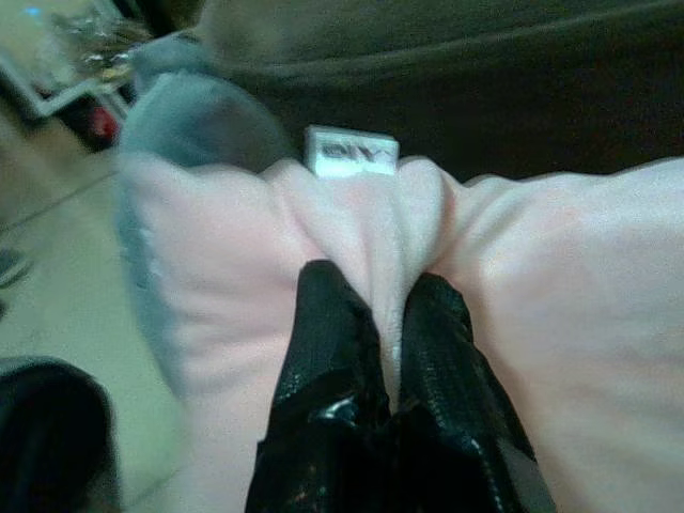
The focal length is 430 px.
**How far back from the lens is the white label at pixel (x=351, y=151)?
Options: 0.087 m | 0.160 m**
0.160 m

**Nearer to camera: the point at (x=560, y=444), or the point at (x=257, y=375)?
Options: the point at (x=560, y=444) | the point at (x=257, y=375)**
the point at (x=560, y=444)

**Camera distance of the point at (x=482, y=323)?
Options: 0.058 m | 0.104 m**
0.104 m

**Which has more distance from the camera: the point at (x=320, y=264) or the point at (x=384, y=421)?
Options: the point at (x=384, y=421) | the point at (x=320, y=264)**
the point at (x=320, y=264)

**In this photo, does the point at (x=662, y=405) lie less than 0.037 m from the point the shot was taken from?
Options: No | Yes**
No

